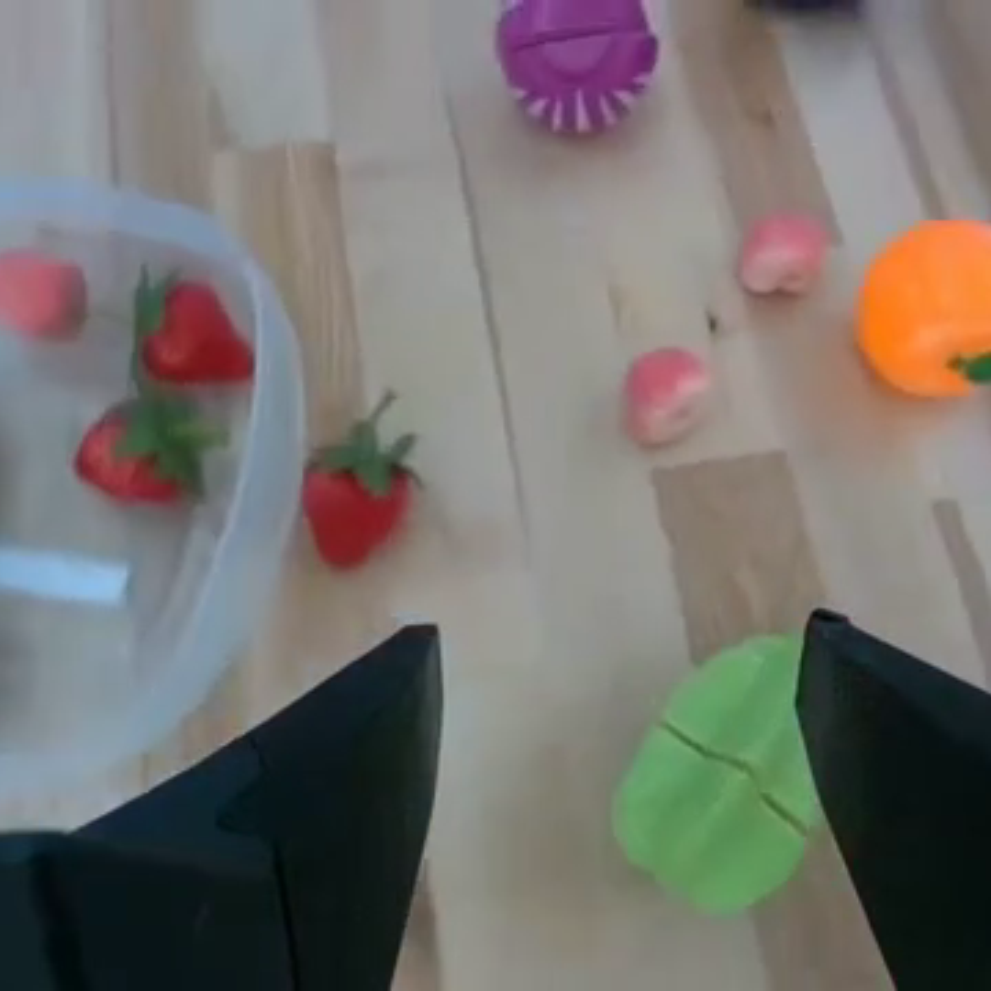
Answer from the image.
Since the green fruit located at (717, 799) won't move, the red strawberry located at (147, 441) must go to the right in the image to meet it.
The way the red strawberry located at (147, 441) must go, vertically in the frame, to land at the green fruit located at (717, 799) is down.
